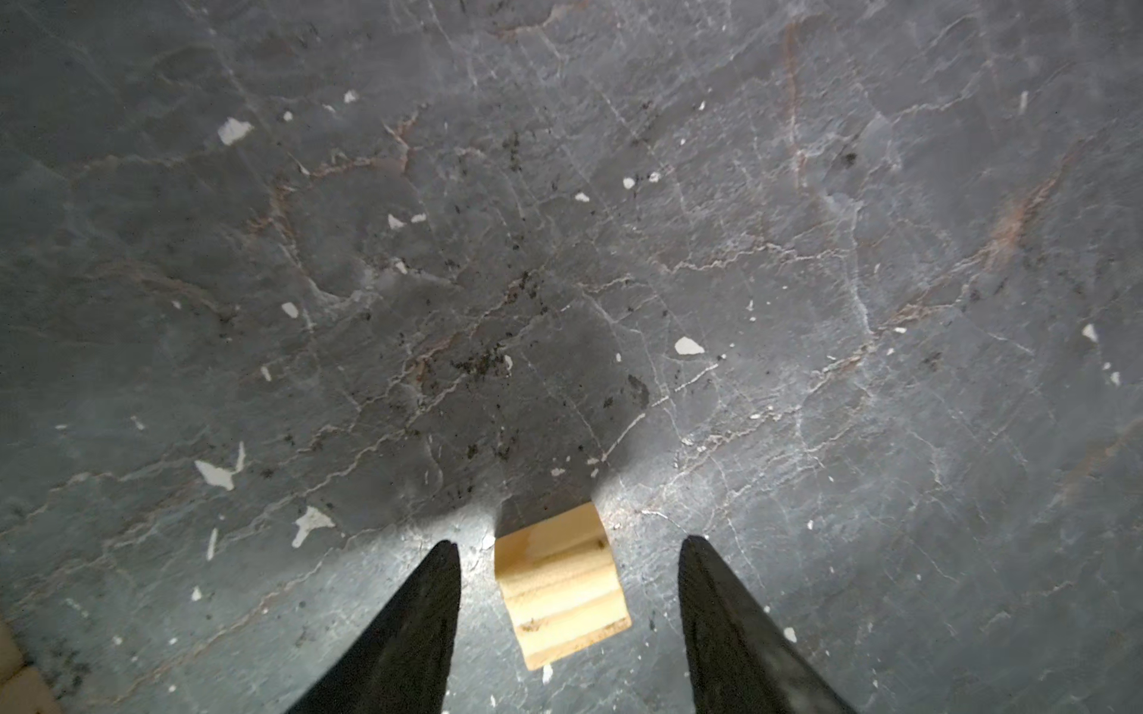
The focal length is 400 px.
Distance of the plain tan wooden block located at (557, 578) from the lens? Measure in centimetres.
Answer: 10.3 cm
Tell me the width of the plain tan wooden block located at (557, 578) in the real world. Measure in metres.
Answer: 0.029 m
